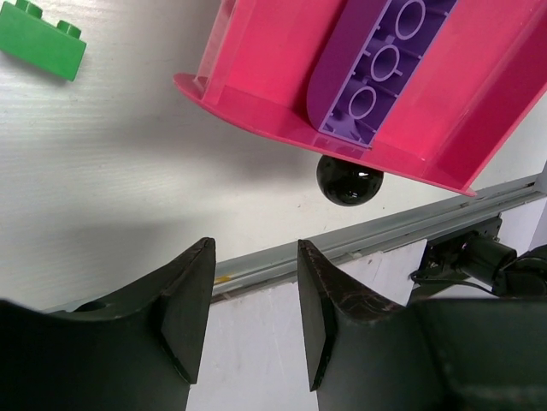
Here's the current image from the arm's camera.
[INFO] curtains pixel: Not in view
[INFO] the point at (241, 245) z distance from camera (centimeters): 28.8
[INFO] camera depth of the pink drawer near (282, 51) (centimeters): 12.7
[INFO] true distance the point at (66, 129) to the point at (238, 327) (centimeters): 22.1
